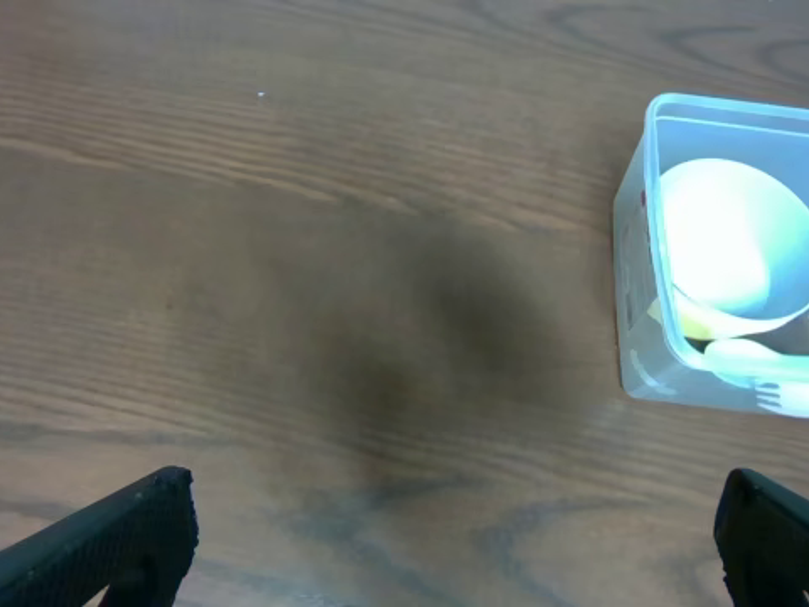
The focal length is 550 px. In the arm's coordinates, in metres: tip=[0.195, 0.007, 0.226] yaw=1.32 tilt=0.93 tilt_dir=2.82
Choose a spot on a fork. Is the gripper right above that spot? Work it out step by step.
Fork: at (799, 398)
Where the gripper would land: (406, 553)
Offset right in the image ≈ 0.226 m
Offset up in the image ≈ 0.084 m
Image right, in the arm's axes = (cos(yaw), sin(yaw)) = (cos(1.32), sin(1.32)) = (0.248, 0.969)
Image up, in the arm's axes = (-sin(yaw), cos(yaw)) = (-0.969, 0.248)
Move = offset right × image right + offset up × image up = 0.226 × (0.248, 0.969) + 0.084 × (-0.969, 0.248) = (-0.025, 0.240) m
Target = tip + move = (0.195, 0.007) + (-0.025, 0.240) = (0.170, 0.247) m
Distance to move = √((-0.025)² + 0.240²) = 0.241 m
Lined up (within 0.02 m)? 0.241 ≥ 0.02, so no
